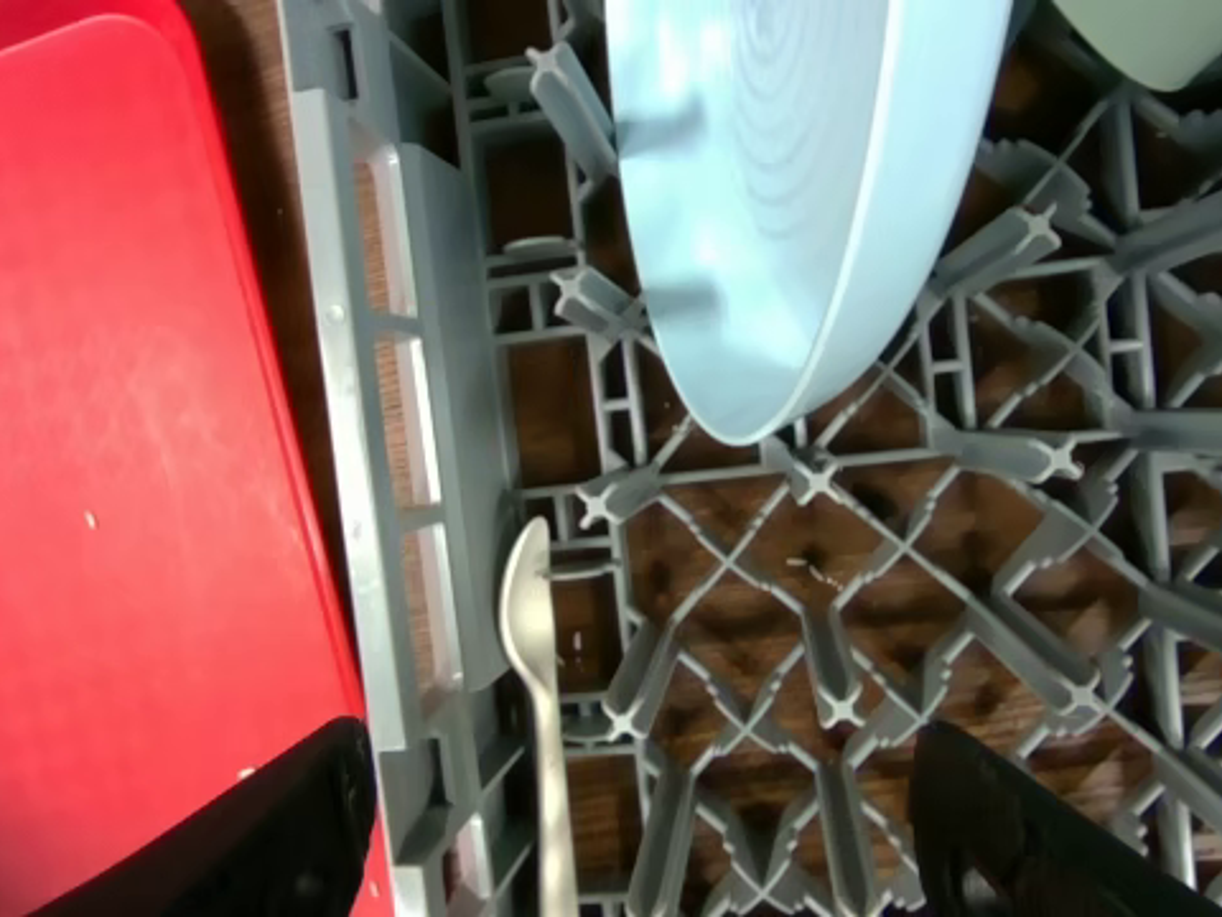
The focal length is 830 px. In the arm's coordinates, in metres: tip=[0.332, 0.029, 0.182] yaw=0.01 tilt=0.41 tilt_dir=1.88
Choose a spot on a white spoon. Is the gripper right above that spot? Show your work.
White spoon: pixel (528, 627)
Going straight down, the gripper lands at: (709, 551)
Gap right in the picture ≈ -0.056 m
Gap up in the picture ≈ -0.025 m
Picture right, in the arm's axes = (cos(yaw), sin(yaw)) = (cos(0.01), sin(0.01)) = (1.000, 0.010)
Picture up, in the arm's axes = (-sin(yaw), cos(yaw)) = (-0.010, 1.000)
Move = gap right × picture right + gap up × picture up = -0.056 × (1.000, 0.010) + (-0.025) × (-0.010, 1.000) = (-0.056, -0.026) m
Target = tip + move = (0.332, 0.029) + (-0.056, -0.026) = (0.276, 0.003) m
Length of the move = √((-0.056)² + (-0.026)²) = 0.062 m
Lined up (within 0.02 m)? 0.062 ≥ 0.02, so no
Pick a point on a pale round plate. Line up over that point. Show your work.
Pale round plate: pixel (798, 103)
Going straight down, the gripper lands at: (709, 551)
Gap right in the picture ≈ 0.022 m
Gap up in the picture ≈ 0.109 m
Picture right, in the arm's axes = (cos(yaw), sin(yaw)) = (cos(0.01), sin(0.01)) = (1.000, 0.010)
Picture up, in the arm's axes = (-sin(yaw), cos(yaw)) = (-0.010, 1.000)
Move = gap right × picture right + gap up × picture up = 0.022 × (1.000, 0.010) + 0.109 × (-0.010, 1.000) = (0.021, 0.109) m
Target = tip + move = (0.332, 0.029) + (0.021, 0.109) = (0.353, 0.138) m
Length of the move = √(0.021² + 0.109²) = 0.111 m
Lined up to begin with (within 0.02 m)? 0.111 ≥ 0.02, so no
